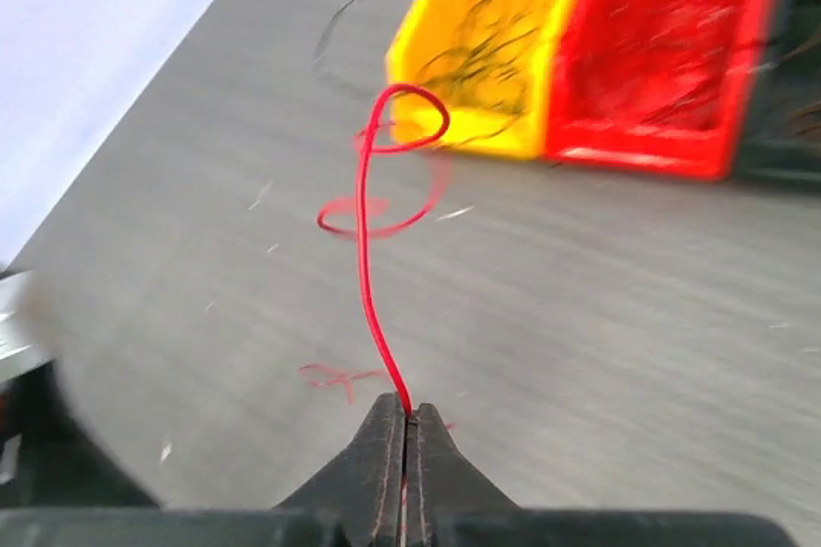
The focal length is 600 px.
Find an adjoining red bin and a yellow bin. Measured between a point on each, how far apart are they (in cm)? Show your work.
Adjoining red bin: at (656, 57), depth: about 45.4 cm
Yellow bin: at (477, 38), depth: about 50.3 cm
Gap across the image: about 13.7 cm
Depth gap = 50.3 - 45.4 = 4.9 cm
Straight-line distance = sqrt(gap across the image^2 + depth gap^2) = sqrt(13.7^2 + 4.9^2) = 14.5 cm
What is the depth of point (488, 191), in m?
0.461
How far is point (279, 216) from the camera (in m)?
0.521
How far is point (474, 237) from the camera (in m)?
0.450
